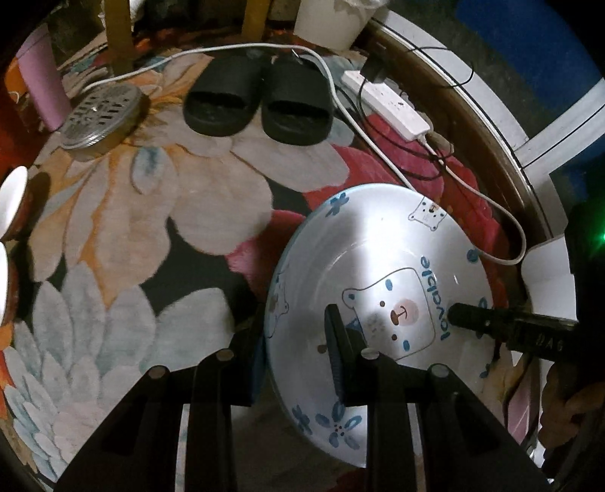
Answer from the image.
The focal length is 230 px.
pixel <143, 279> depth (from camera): 18.2 centimeters
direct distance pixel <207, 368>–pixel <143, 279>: 16.5 centimeters
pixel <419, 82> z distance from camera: 39.6 centimeters
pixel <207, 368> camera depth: 6.7 centimeters
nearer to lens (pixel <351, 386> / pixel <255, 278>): Pixel <351, 386>
